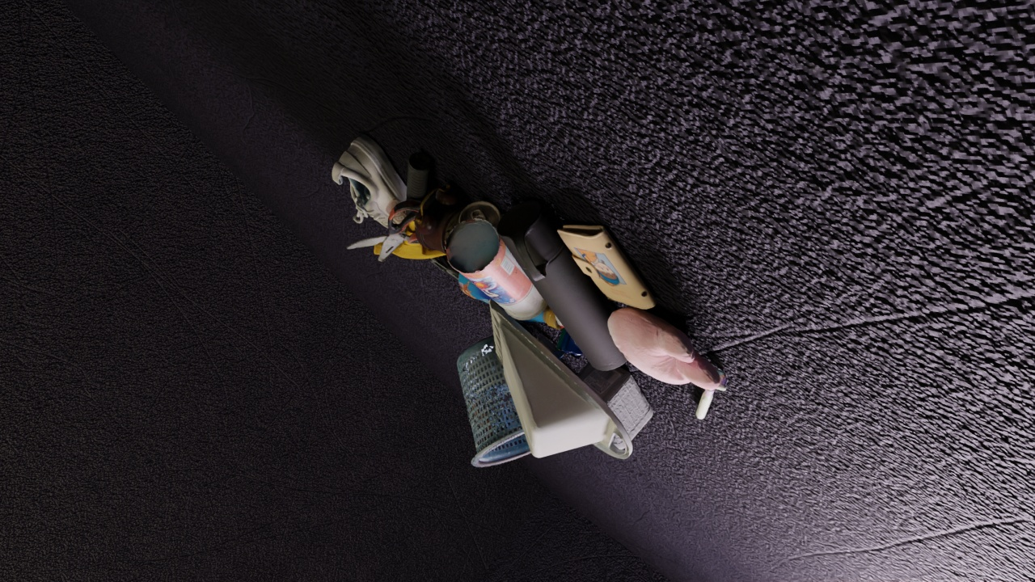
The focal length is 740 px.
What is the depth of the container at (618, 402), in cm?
116.1
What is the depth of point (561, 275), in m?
0.857
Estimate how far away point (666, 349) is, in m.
0.823
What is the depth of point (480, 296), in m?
1.081
